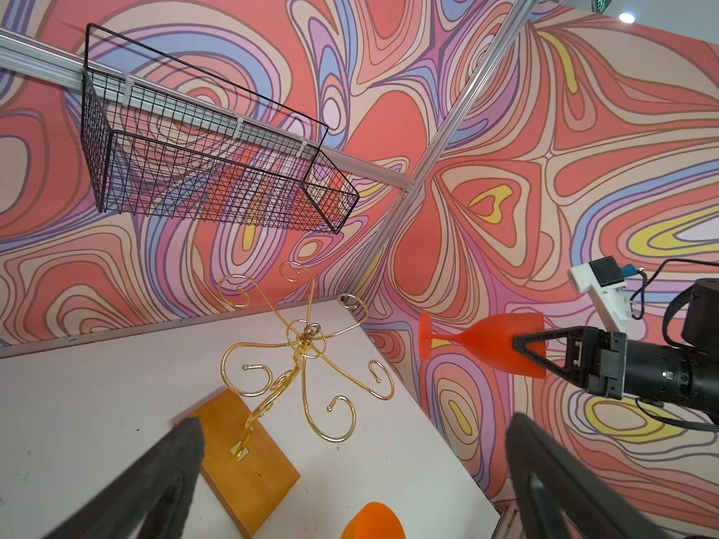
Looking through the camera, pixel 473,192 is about 32.7 in away.
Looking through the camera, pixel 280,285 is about 34.8 in away.
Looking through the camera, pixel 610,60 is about 25.2 in away.
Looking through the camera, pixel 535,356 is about 15.5 in away.
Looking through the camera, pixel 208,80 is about 18.0 in away.
